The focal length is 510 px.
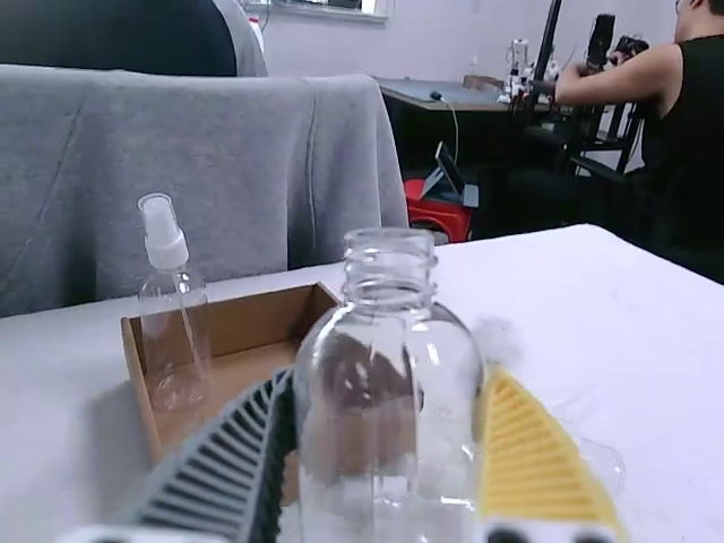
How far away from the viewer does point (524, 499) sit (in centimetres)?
8.2

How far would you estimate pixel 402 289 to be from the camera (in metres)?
0.114

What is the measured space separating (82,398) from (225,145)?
0.239 meters

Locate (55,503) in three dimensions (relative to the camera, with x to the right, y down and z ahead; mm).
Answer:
(-167, 126, 278)

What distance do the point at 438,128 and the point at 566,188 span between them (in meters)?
0.505

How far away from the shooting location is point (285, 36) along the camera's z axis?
2271mm

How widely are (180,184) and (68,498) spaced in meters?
0.269

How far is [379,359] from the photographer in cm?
10.7

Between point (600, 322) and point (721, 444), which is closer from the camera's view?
point (721, 444)

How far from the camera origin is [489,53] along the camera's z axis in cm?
258.8

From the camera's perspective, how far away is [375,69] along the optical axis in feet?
7.988

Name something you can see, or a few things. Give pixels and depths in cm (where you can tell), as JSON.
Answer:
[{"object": "clear bottle", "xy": [173, 307]}, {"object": "open cardboard box", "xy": [244, 328], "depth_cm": 40.6}]

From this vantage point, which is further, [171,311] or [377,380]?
[171,311]

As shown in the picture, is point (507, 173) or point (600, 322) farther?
point (507, 173)

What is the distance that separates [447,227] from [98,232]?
1.340 m

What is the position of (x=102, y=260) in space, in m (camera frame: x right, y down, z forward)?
(-0.236, -0.010, 0.465)

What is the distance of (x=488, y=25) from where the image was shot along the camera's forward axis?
252.8 cm

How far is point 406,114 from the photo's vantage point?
1852mm
